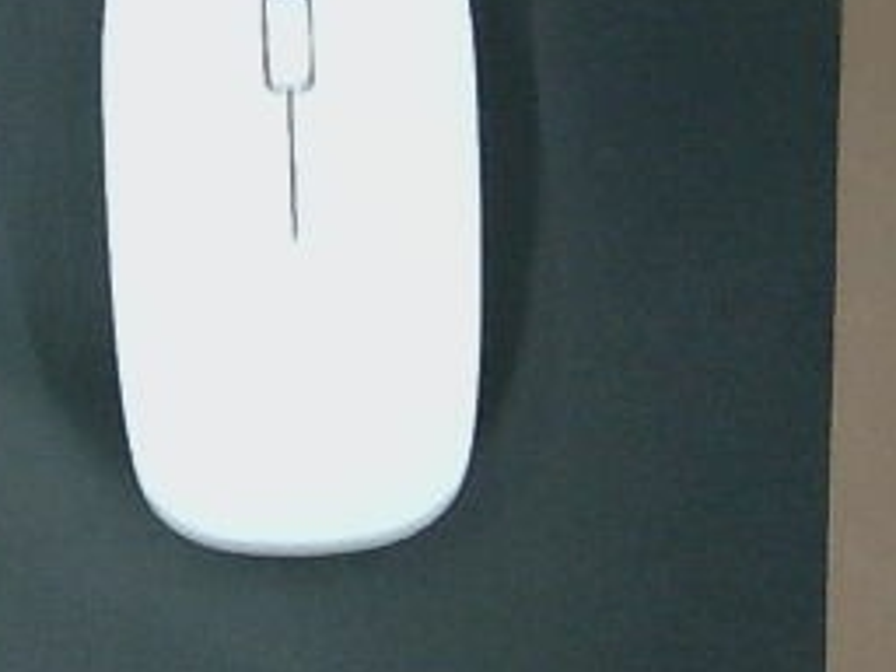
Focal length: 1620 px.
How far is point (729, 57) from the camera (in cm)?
26.6
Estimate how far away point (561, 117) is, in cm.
26.9
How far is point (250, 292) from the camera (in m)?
0.26
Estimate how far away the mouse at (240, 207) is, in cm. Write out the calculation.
Actual span ≈ 5.9 cm
Edges: (105, 211), (480, 201)
Span in pixels = √((480 - 105)² + (211 - 201)²) = 375 px
Distance = focal length · actual span / span in pixels = 1620 · 5.9 / 375 = 25.5 cm
